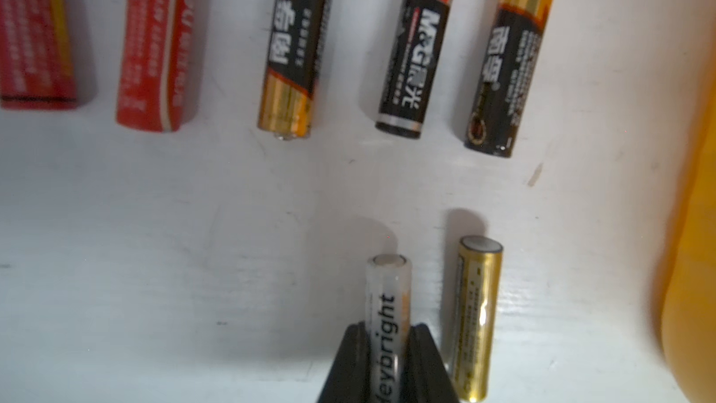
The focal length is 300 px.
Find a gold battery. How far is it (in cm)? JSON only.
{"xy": [480, 251], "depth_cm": 8.8}
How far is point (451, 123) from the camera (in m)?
0.09
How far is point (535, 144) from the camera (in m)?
0.10
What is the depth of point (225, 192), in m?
0.09
